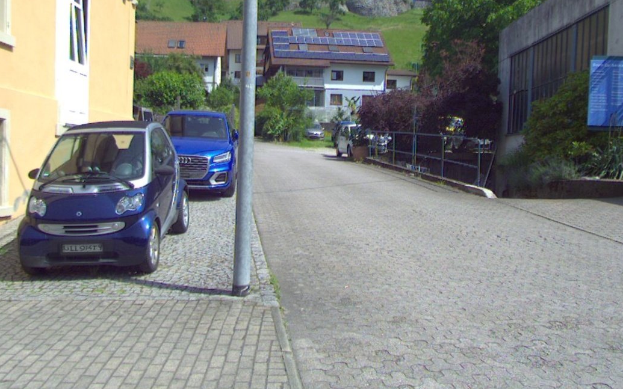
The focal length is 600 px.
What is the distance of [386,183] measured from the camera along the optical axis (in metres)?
13.5

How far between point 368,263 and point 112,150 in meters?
3.68

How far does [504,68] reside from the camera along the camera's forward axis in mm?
23314

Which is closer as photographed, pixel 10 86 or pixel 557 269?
pixel 557 269

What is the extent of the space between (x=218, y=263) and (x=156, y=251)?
724 millimetres

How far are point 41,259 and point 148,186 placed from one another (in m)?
1.33

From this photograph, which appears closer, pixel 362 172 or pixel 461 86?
pixel 362 172

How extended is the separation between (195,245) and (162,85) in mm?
25050

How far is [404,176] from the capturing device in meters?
15.2

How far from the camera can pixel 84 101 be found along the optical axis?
35.9ft

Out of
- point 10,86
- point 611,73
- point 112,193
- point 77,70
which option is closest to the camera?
point 112,193

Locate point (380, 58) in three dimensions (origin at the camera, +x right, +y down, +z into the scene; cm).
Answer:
(823, -1607, 7395)

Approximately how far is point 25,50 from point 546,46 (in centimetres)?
1607

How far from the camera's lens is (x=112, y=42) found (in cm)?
1294

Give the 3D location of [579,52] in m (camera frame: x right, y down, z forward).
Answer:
(7.28, -3.77, 17.14)

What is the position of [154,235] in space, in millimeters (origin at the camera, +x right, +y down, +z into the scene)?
(-1709, 435, 6373)

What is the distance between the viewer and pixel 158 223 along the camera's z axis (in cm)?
642

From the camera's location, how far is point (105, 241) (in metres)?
6.01

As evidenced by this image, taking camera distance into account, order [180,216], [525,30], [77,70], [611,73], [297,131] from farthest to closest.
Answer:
[297,131], [525,30], [611,73], [77,70], [180,216]

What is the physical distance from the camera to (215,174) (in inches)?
412

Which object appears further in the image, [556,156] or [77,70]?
[556,156]

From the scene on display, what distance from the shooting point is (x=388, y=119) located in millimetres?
23134

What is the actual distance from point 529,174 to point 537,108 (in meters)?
1.95
